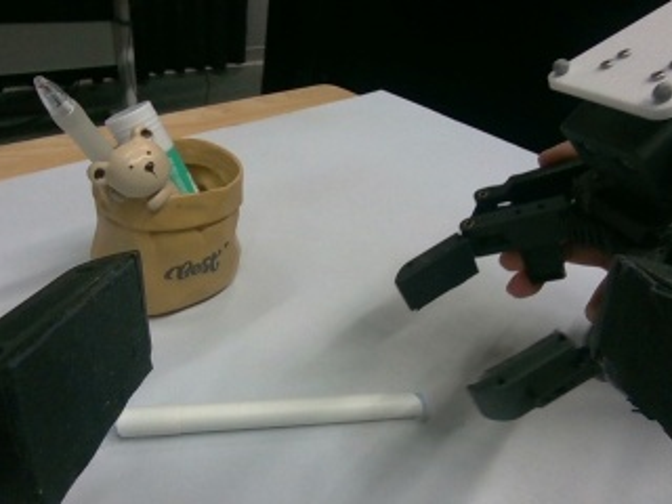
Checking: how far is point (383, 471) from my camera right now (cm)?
about 20.9 centimeters
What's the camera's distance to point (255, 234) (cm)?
about 33.8 centimeters
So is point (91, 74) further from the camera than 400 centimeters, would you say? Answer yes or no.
no
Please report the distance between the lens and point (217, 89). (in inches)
about 90.1 inches
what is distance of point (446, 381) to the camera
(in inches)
about 10.2 inches
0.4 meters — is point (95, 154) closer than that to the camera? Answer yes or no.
yes
